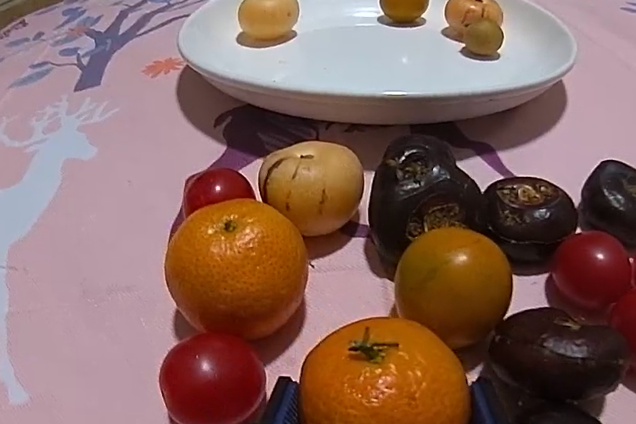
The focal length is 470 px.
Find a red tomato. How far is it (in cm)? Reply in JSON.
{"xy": [211, 379], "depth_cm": 12.1}
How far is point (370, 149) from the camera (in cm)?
22.5
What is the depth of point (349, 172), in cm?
17.4
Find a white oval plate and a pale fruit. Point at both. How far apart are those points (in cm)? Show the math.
White oval plate: pixel (348, 67), depth ≈ 27.8 cm
Pale fruit: pixel (314, 181), depth ≈ 16.5 cm
Difference in the image plane ≈ 9.7 cm
Depth difference = 27.8 - 16.5 = 11.3 cm
Straight-line distance = sqrt(difference in the image plane^2 + depth difference^2) = sqrt(9.7^2 + 11.3^2) = 14.9 cm
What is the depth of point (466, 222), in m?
0.168
